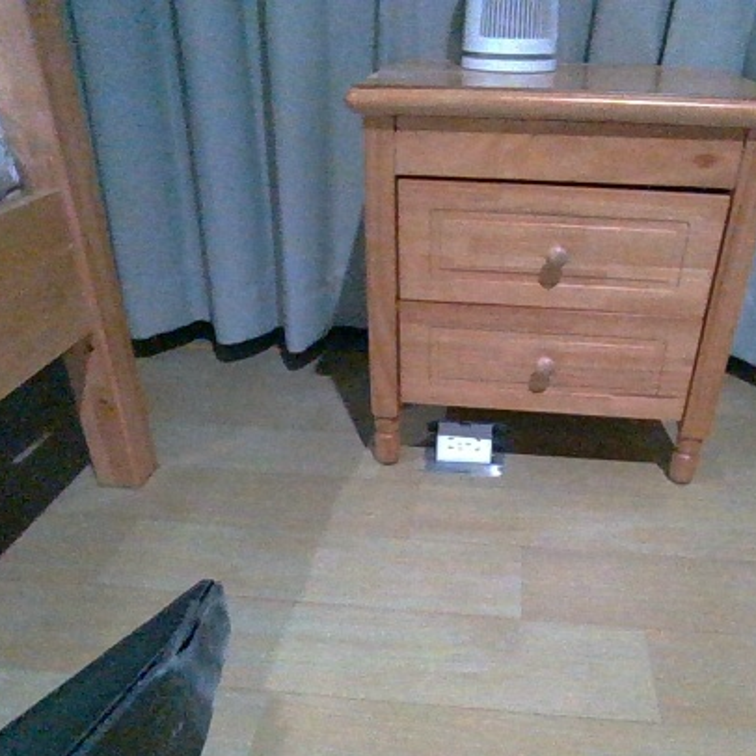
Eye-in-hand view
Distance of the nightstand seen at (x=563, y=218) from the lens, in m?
I'd say 0.852 m.
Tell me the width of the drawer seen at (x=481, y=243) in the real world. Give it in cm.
roughly 14.0 cm
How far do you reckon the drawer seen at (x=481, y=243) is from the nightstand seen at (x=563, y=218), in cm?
9.8 cm or so.
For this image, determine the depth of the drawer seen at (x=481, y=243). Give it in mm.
It's roughly 871 mm from the lens.
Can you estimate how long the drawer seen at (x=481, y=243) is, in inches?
around 14.5 in
